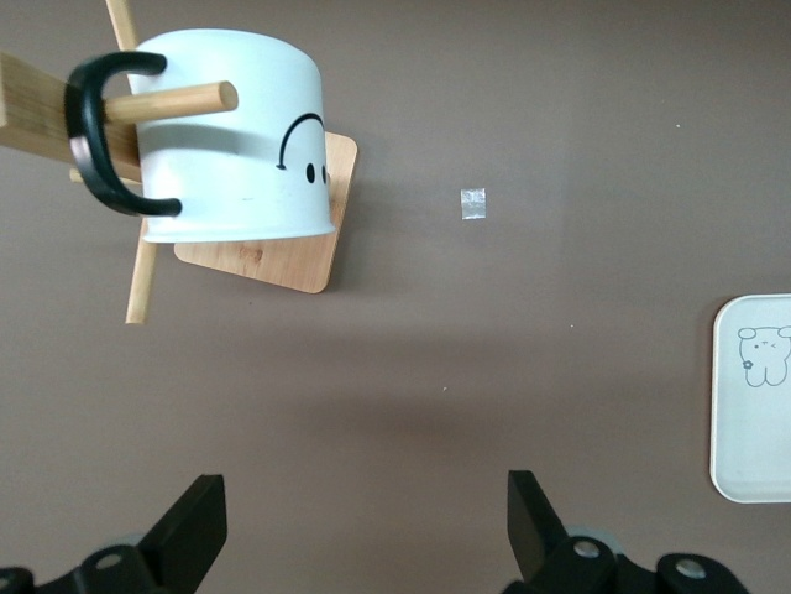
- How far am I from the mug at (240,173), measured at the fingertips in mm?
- The distance from the fingertips to the mug is 137 mm.
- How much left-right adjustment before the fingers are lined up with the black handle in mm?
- The left/right displacement of the black handle relative to the tool tip is 103 mm to the left.
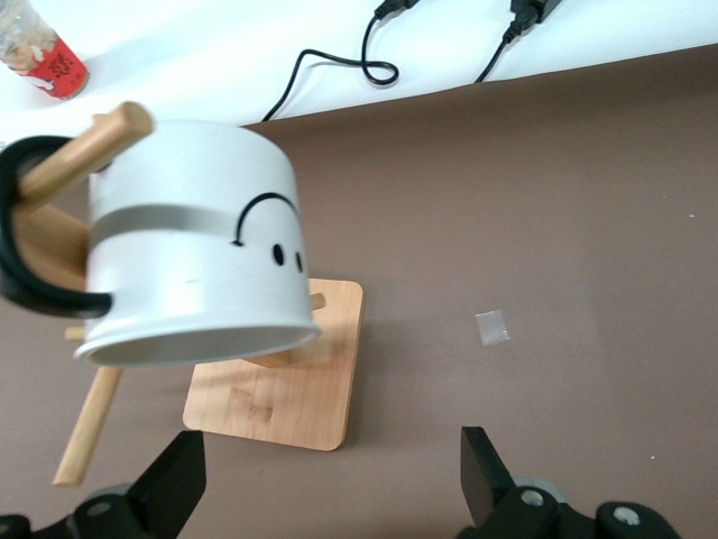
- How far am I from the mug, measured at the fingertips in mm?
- The distance from the fingertips to the mug is 82 mm.
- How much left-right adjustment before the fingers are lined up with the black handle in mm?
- The left/right displacement of the black handle relative to the tool tip is 91 mm to the left.
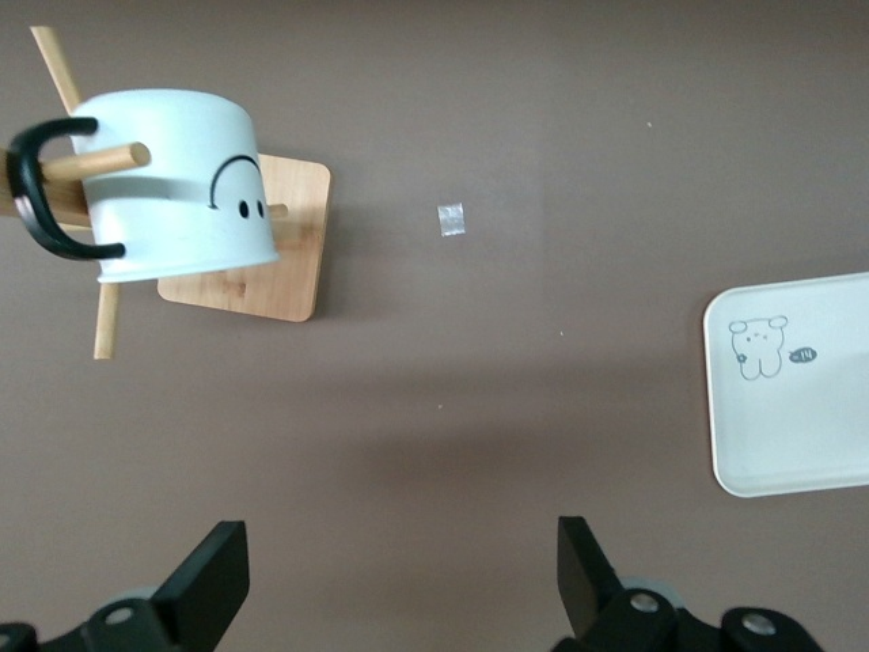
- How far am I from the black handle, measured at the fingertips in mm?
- The distance from the fingertips to the black handle is 219 mm.
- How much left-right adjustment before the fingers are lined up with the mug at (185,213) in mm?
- The left/right displacement of the mug relative to the tool tip is 113 mm to the left.
